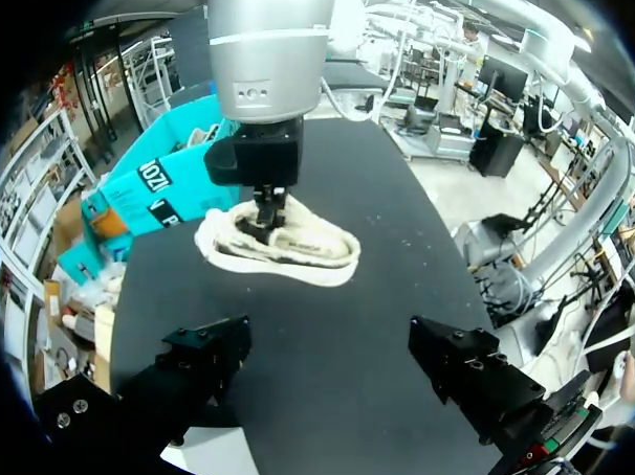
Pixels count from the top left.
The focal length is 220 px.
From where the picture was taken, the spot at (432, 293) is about 30.2 cm away.
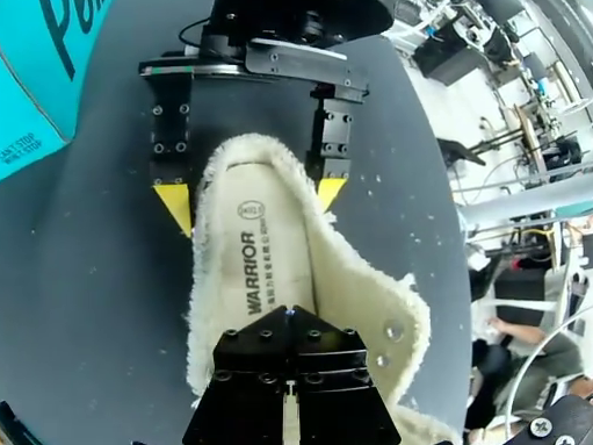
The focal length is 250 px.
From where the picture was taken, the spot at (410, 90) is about 30.9 cm away.
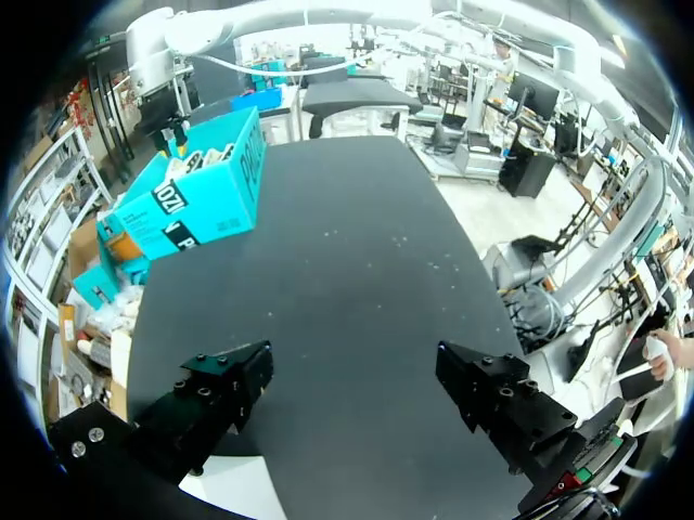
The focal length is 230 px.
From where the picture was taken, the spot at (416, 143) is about 210.3 cm away.
